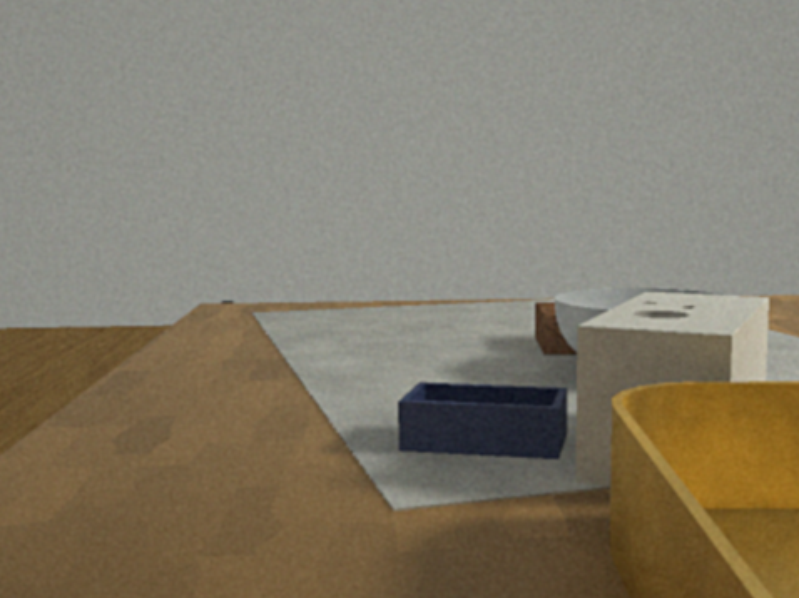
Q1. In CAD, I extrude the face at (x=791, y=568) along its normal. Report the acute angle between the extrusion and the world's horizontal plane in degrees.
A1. 90

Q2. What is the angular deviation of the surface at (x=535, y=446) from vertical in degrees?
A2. 0

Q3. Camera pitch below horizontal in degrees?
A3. 7

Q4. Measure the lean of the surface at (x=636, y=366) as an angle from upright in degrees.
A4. 0

